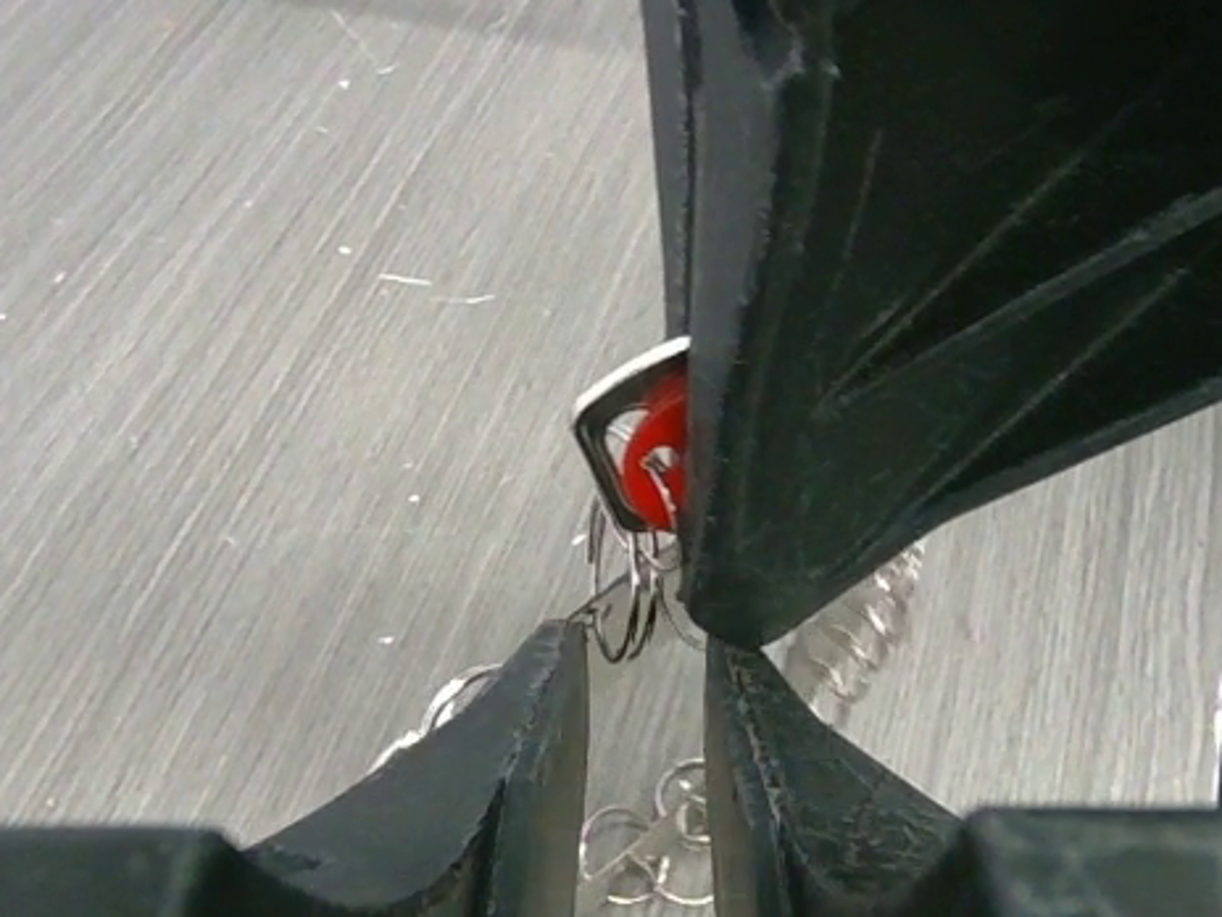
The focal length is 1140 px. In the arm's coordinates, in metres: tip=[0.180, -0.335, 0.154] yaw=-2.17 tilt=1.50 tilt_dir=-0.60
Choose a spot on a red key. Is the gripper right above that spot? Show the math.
Red key: pixel (659, 441)
Spot straight below the gripper: (641, 649)
Error right in the picture ≈ 0.002 m
Error up in the picture ≈ 0.002 m
Picture right, in the arm's axes = (cos(yaw), sin(yaw)) = (cos(-2.17), sin(-2.17)) = (-0.564, -0.826)
Picture up, in the arm's axes = (-sin(yaw), cos(yaw)) = (0.826, -0.564)
Move = error right * picture right + error up * picture up = 0.002 * (-0.564, -0.826) + 0.002 * (0.826, -0.564) = (0.001, -0.003) m
Goal = tip + move = (0.180, -0.335) + (0.001, -0.003) = (0.181, -0.338) m
Distance to move = sqrt(0.001^2 + (-0.003)^2) = 0.003 m
Lined up (within 0.02 m)? 0.003 < 0.02, so yes
